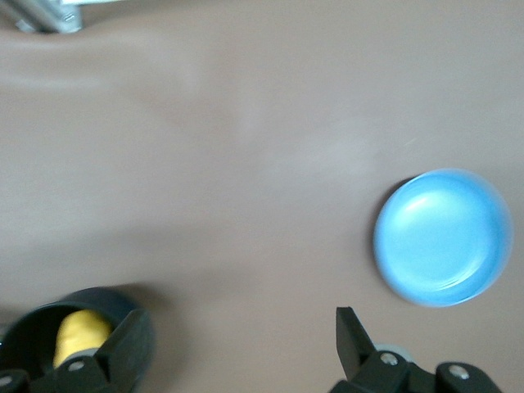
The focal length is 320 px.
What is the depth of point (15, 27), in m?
0.444
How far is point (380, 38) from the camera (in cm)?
47.9
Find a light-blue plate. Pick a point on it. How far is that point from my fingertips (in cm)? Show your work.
Where the fingertips would meet: pixel (243, 313), depth ≈ 16.4 cm
Light-blue plate: pixel (444, 228), depth ≈ 48.2 cm
Ahead = object depth - fingertip depth = 48.2 - 16.4 = 31.8 cm
Right of the fingertips ≈ 28.8 cm
Down from the fingertips ≈ -1.2 cm
Total distance = √(ahead² + right² + down²) = √(31.8² + 28.8² + (-1.2)²) = 42.9 cm
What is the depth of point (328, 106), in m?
0.474
